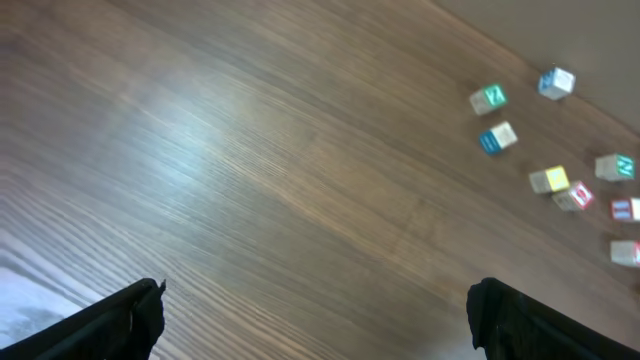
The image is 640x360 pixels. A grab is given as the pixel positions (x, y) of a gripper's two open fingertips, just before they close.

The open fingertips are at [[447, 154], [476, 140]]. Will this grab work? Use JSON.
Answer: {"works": false, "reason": "misses"}

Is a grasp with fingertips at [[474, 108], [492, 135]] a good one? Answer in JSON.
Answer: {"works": false, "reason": "finger_hits_object"}

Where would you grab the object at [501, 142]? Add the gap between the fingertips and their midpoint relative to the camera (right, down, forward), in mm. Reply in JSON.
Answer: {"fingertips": [[483, 121], [505, 155]], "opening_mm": 58, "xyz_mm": [249, -60, 465]}

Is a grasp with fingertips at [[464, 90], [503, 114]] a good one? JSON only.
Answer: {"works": true}

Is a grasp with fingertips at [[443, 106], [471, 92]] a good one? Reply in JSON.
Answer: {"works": false, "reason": "finger_hits_object"}

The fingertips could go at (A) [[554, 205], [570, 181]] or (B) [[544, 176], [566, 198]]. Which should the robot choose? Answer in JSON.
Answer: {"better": "A", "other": "too_narrow"}

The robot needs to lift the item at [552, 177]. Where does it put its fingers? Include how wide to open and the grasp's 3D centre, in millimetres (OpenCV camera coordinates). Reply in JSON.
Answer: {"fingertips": [[545, 205], [553, 163]], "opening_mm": 67, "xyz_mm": [330, 5, 466]}

